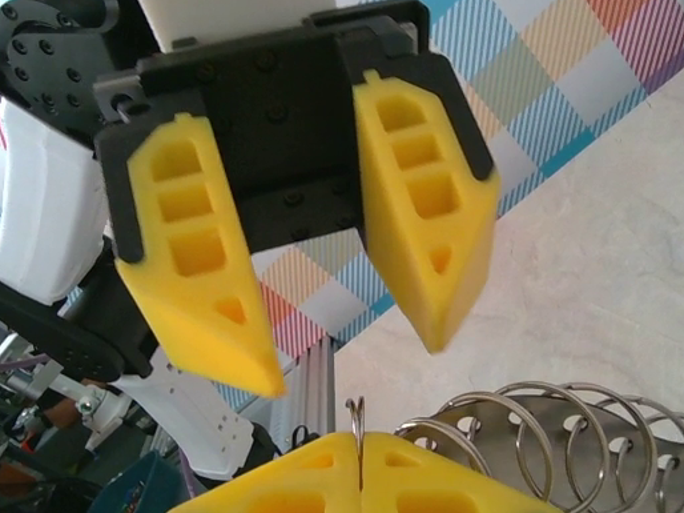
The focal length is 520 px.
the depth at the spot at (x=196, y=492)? 570 millimeters
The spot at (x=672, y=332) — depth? 432 millimeters
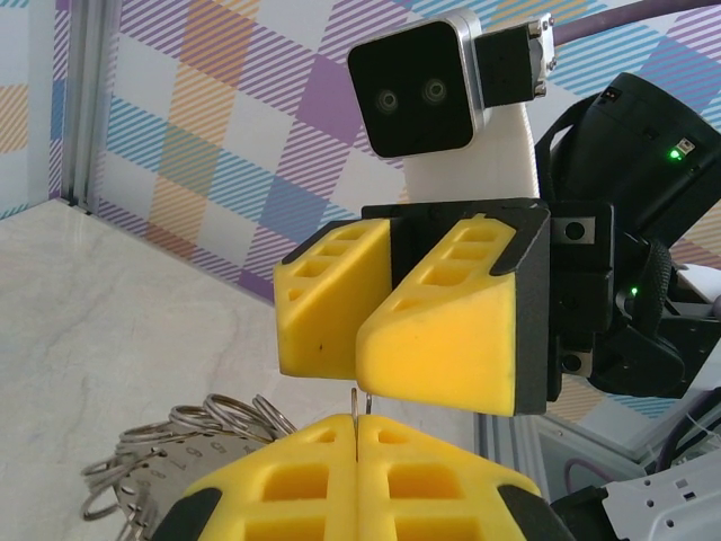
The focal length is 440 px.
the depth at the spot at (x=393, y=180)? 615 millimeters
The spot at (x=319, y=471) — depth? 71 millimeters
